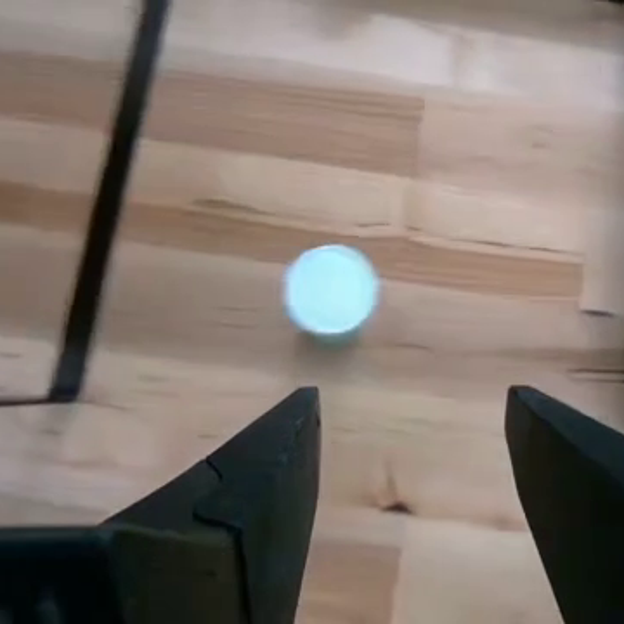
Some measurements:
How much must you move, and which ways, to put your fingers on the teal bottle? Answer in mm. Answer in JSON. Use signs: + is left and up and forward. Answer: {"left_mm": 23, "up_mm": 4, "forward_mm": 60}
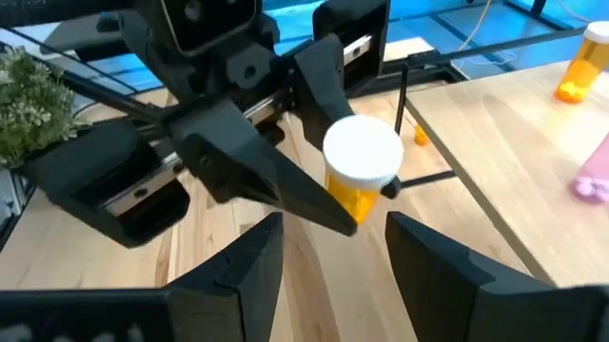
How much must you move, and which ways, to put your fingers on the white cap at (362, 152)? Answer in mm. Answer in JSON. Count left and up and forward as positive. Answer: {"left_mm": -8, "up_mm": 23, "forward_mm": 9}
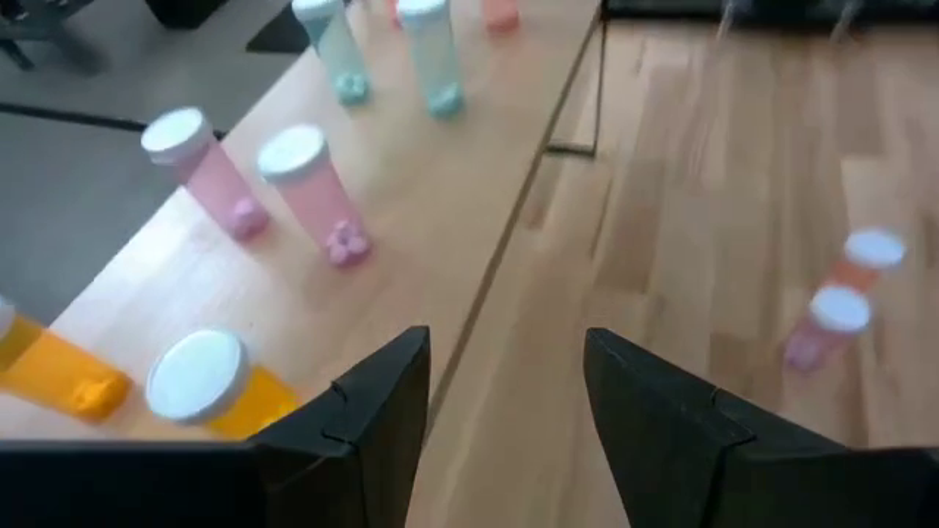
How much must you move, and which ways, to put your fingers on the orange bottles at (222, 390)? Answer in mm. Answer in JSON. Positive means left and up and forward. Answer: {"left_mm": 74, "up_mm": -15, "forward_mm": 6}
